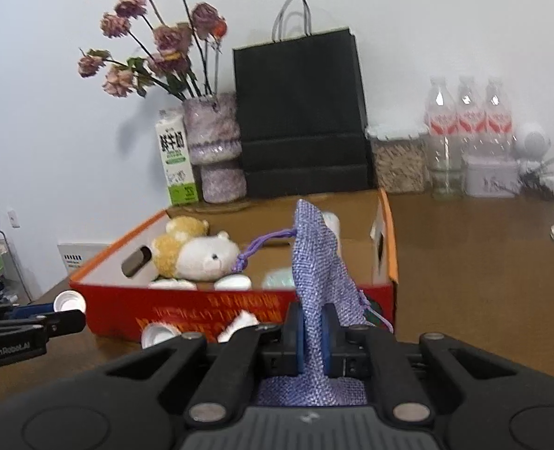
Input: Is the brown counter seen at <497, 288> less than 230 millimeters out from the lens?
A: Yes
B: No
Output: B
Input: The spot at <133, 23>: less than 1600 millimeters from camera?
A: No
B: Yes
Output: B
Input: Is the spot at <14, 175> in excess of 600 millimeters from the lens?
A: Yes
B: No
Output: A
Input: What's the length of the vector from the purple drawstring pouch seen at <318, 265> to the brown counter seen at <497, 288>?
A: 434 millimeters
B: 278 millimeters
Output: B
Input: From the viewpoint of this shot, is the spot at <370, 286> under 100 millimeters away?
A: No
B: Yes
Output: A
